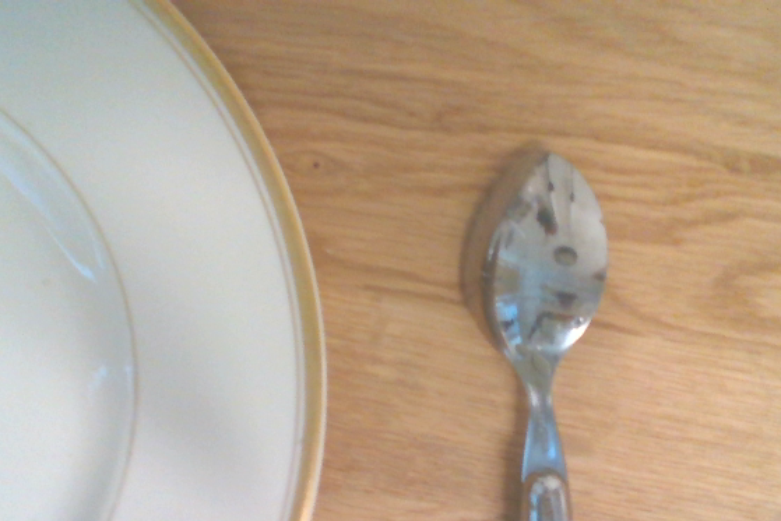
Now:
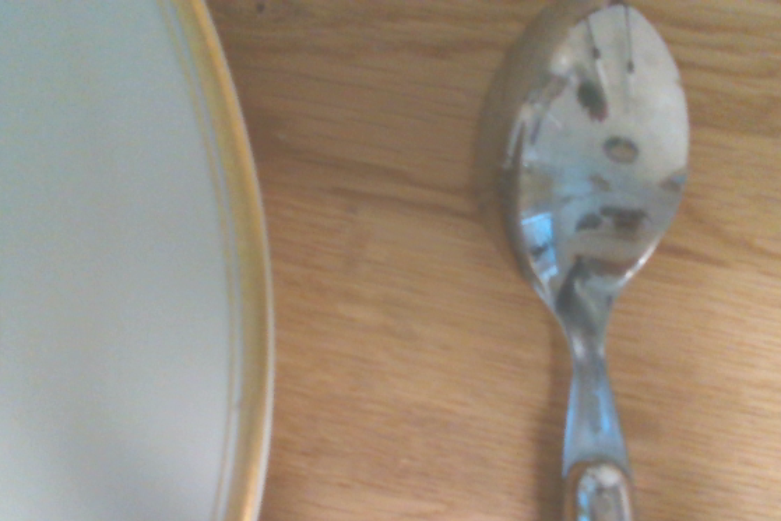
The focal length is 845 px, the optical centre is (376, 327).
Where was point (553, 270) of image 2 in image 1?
[518, 339]
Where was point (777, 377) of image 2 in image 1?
[674, 414]
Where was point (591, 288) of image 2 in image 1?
[544, 351]
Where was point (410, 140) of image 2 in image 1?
[416, 247]
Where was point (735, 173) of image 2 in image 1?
[647, 271]
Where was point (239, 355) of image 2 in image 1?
[303, 410]
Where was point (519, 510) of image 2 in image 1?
[492, 507]
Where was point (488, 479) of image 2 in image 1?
[471, 486]
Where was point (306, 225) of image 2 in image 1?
[342, 308]
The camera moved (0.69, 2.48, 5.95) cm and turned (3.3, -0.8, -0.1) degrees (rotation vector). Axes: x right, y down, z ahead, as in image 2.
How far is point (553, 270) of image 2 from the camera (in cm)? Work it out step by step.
Same point in image 1: (518, 339)
Lens distortion: small
With the camera's turn undone = (518, 339) rotated by (-3.3, 0.8, 0.1) degrees = (530, 388)
Disparity in y = 388 - 270 = 118 px
Pixels from centre = 388 - 327 = 61 px
Depth = (focal length * move down - pixels from centre * move ahead) / disparity = (845 * 2.48 - 61 * 5.95) / 118 = (2095.6 - 362.95) / 118 = 1732.65 / 118 = 14.7 cm
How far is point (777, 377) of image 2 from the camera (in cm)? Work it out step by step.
Same point in image 1: (674, 414)
Lens distortion: small
With the camera's turn undone = (674, 414) rotated by (-3.3, 0.8, 0.1) degrees = (689, 465)
Disparity in x = 689 - 777 = -88 px
Pixels from centre = 689 - 376 = 313 px
Depth = (focal length * move right - pixels from centre * move ahead) / disparity = (845 * 0.69 - 313 * 5.95) / (-88) = (583.05 - 1862.35) / (-88) = -1279.3 / (-88) = 14.5 cm
